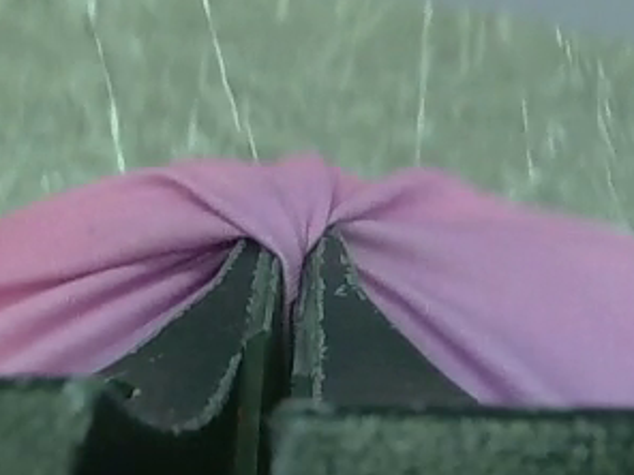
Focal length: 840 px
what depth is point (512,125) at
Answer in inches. Estimated at 31 in.
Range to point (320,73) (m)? That's 0.72 m.
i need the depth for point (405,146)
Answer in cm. Point (405,146) sits about 73 cm away.
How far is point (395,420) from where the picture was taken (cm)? Somewhere near 3 cm.
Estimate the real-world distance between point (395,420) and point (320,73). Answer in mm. I get 706 mm.
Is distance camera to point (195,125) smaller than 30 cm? No.
